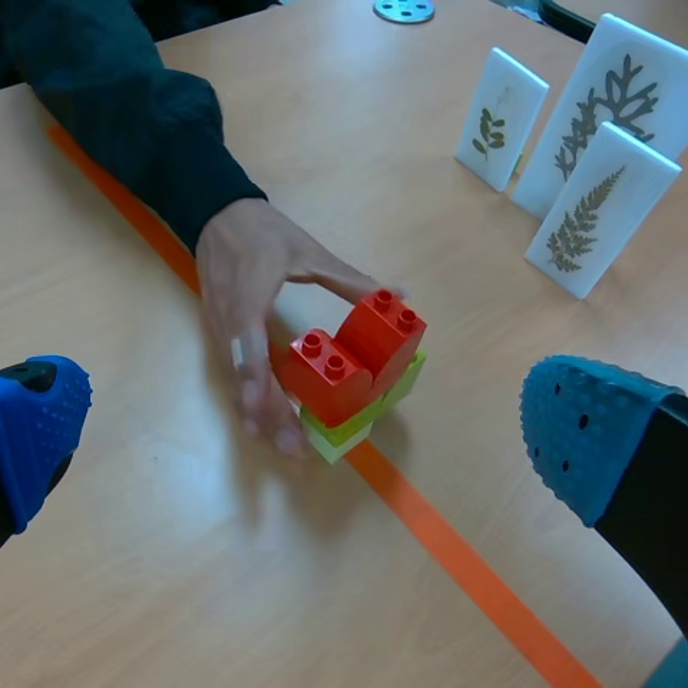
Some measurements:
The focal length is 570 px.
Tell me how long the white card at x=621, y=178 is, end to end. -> about 10.6 centimetres
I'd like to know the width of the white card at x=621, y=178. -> about 5.4 centimetres
